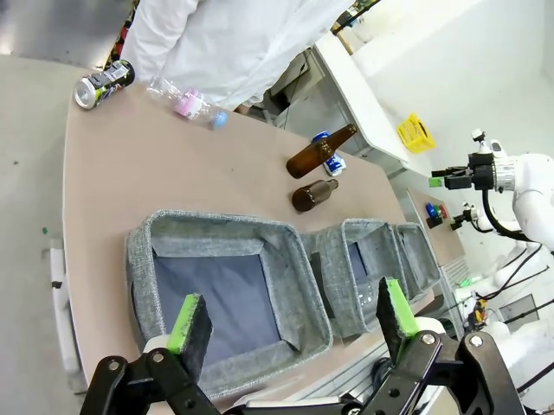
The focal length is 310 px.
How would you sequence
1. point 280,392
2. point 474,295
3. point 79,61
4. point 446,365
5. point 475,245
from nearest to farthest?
point 446,365
point 280,392
point 79,61
point 474,295
point 475,245

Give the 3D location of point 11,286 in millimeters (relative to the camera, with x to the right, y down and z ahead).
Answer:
(-963, 270, 819)

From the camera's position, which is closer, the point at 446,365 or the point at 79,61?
the point at 446,365

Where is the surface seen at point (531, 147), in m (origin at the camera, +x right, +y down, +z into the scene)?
(2.646, -0.677, 2.463)

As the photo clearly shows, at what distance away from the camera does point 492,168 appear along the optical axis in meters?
0.60

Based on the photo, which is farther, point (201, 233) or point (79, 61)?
point (79, 61)

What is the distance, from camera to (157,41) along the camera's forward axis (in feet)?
1.66

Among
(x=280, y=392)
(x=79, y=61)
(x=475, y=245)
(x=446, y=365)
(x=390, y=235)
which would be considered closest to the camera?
(x=446, y=365)

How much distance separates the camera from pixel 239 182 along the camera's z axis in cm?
60.8

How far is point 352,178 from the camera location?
1.00 meters

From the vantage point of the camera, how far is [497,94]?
8.024 feet

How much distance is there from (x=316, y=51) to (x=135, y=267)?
1.62 meters

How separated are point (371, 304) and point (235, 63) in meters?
0.62

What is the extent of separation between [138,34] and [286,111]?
7.084ft

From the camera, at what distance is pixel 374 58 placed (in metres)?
2.00

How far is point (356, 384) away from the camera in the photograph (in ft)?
2.55

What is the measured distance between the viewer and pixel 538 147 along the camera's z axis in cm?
241.0

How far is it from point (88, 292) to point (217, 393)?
193mm

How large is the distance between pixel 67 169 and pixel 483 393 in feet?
1.56

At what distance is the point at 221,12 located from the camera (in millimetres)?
519

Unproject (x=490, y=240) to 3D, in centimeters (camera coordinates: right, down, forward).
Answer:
(212.6, 28.6, 263.0)

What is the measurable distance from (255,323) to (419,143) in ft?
7.02

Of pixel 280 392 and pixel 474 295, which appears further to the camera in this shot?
pixel 474 295
